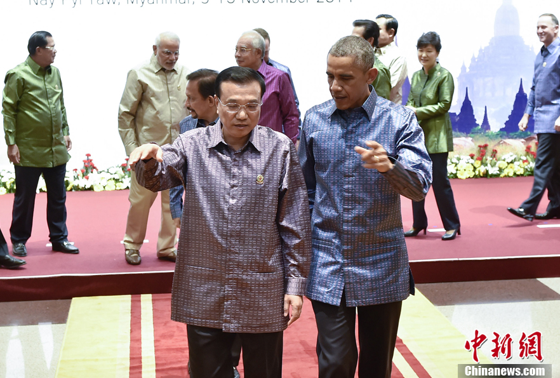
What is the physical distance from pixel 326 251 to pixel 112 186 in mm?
5770

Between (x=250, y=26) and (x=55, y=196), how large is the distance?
154 inches

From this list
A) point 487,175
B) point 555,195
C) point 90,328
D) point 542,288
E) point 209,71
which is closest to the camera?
point 209,71

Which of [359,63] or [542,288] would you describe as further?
[542,288]

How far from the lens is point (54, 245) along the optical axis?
16.3 ft

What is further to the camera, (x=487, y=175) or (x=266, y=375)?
(x=487, y=175)

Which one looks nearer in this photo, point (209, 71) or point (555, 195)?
point (209, 71)

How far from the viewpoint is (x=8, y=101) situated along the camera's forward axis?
472 centimetres

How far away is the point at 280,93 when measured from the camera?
4.40 metres

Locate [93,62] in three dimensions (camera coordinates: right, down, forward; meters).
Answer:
(-2.15, -1.46, 7.88)

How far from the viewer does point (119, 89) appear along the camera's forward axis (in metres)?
7.99

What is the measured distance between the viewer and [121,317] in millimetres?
3984

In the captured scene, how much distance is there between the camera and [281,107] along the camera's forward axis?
4455 mm

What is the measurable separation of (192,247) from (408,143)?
0.80 m

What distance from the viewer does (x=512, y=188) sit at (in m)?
7.61

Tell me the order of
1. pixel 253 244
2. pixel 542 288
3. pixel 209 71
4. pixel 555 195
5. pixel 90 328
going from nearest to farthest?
1. pixel 253 244
2. pixel 209 71
3. pixel 90 328
4. pixel 542 288
5. pixel 555 195

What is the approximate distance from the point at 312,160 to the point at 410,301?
2.03 metres

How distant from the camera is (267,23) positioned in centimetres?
806

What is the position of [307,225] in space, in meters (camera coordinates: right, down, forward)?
(0.09, 0.12, 2.25)

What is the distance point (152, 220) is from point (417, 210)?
7.67 feet

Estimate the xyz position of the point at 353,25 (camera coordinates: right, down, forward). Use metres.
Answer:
(0.52, -1.16, 4.83)

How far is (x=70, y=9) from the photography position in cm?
768

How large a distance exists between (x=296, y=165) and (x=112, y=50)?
20.3 feet
